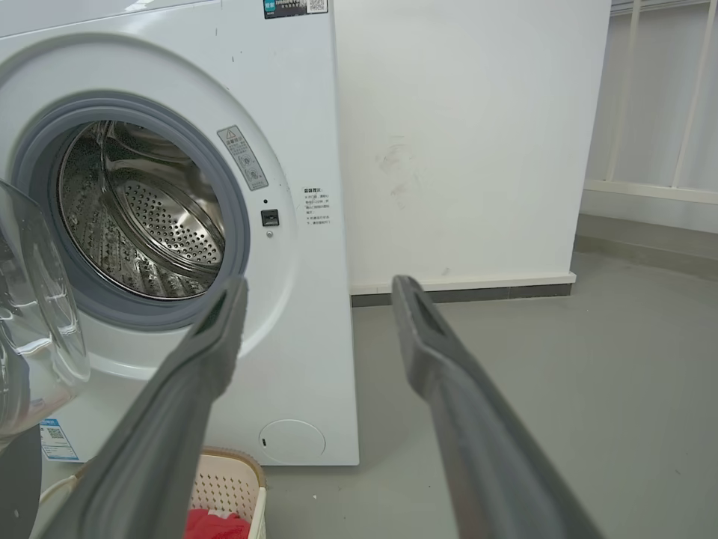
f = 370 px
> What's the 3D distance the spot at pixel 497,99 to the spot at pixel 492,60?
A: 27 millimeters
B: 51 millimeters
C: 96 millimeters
C
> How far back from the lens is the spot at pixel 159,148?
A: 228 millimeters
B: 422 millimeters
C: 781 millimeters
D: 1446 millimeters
C
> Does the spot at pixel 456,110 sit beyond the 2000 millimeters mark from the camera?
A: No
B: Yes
A
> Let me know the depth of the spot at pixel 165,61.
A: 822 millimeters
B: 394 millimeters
B
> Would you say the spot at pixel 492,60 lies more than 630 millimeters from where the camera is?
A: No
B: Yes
B
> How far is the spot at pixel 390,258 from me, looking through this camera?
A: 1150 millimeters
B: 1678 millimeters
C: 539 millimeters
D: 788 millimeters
A
